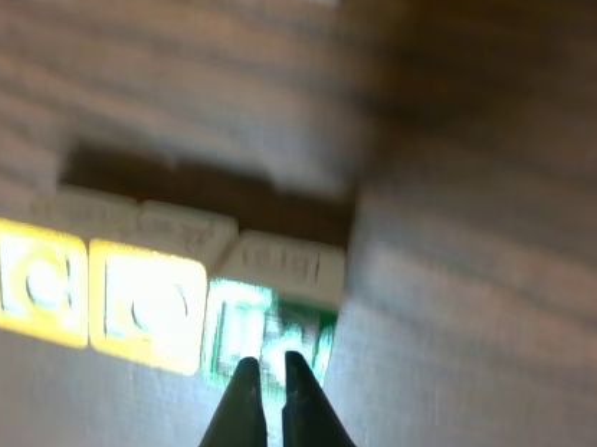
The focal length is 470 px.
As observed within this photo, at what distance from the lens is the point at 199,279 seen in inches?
4.19

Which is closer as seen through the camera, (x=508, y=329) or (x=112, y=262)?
(x=112, y=262)

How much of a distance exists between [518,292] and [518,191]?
2.8 cm

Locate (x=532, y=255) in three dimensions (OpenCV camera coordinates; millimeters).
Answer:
(60, 8, 124)

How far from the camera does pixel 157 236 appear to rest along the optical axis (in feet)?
0.38

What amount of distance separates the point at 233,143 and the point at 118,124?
0.03 m

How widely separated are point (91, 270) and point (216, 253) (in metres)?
0.03

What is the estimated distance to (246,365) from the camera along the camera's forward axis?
8.6 centimetres

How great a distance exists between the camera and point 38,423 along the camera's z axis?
6.74 inches

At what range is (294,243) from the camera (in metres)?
0.13

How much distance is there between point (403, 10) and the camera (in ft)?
0.36

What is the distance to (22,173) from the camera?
13.6 centimetres

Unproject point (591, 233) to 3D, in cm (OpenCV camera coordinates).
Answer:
(7.2, 0.2, 12.1)

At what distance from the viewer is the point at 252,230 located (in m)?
0.13

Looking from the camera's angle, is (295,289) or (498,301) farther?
(498,301)

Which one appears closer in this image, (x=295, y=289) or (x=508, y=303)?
(x=295, y=289)

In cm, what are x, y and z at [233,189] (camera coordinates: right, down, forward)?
(-1.8, -1.0, 12.9)

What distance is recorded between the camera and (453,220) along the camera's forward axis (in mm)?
124

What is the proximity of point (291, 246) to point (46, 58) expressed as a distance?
8.6 cm

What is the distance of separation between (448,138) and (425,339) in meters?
0.06

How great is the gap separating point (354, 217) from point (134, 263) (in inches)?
2.29
